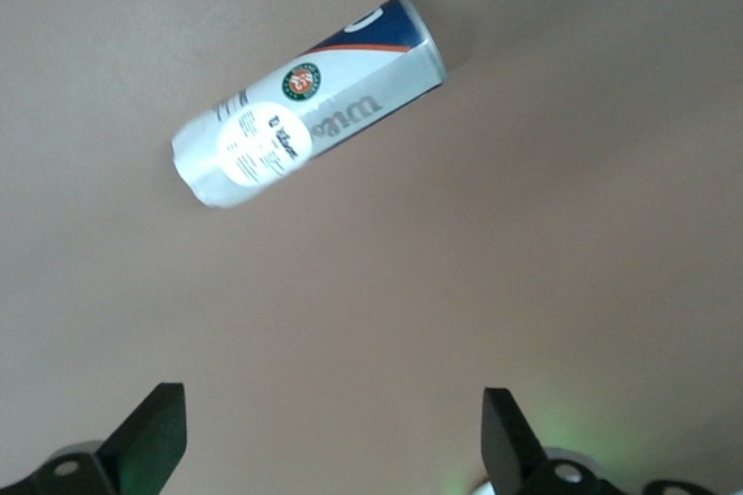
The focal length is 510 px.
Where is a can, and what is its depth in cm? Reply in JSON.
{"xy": [381, 63], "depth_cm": 35.3}
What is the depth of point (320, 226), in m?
0.48
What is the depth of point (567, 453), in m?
0.65
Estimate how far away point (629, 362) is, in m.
0.59
